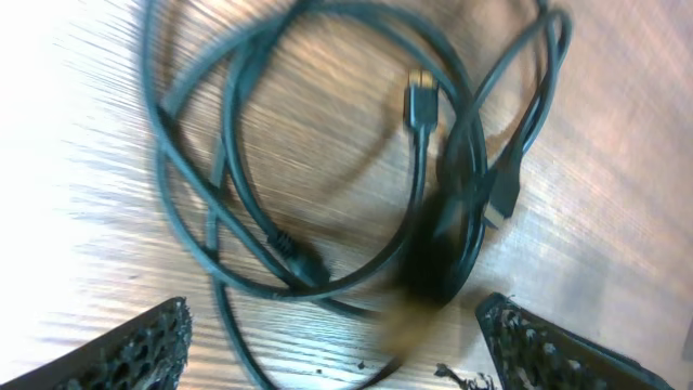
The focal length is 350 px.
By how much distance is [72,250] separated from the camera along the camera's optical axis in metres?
0.13

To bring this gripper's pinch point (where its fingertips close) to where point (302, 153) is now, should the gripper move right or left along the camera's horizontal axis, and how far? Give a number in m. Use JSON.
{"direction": "left", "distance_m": 0.019}

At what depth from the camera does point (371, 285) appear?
19.4cm

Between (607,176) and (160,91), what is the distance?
0.29 metres

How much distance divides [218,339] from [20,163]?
0.346 feet

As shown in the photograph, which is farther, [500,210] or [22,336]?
[500,210]

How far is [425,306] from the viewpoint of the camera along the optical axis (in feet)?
0.71

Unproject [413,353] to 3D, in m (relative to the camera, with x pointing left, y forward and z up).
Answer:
(-0.043, 0.226, -0.102)

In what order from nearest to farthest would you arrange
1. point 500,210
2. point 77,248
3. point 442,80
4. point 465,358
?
point 77,248, point 442,80, point 500,210, point 465,358

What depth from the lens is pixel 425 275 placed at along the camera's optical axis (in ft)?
0.68

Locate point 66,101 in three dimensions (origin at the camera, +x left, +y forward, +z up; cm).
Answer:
(9.4, 11.6, 3.2)

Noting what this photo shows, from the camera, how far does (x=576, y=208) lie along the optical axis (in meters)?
0.25

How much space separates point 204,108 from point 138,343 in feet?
0.29

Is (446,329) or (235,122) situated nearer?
(235,122)

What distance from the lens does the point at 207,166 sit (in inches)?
5.54

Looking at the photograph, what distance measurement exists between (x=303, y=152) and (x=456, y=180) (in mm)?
90

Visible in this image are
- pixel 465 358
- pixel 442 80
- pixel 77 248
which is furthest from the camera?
pixel 465 358

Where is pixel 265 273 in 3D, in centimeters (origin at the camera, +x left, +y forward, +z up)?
(3.8, 16.6, -3.7)

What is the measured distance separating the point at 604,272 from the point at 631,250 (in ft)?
0.12

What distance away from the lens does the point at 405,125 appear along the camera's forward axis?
0.563ft

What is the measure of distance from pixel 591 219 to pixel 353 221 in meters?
0.20

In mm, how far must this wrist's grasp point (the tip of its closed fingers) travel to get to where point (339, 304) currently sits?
97

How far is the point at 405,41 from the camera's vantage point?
0.16 metres

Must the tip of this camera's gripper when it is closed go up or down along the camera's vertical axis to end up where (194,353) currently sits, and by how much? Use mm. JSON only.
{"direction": "down", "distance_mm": 40}

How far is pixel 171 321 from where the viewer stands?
0.09m

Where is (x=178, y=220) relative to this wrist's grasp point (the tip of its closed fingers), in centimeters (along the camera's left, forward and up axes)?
(6.8, 4.7, 2.4)

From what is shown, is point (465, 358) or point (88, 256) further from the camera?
point (465, 358)
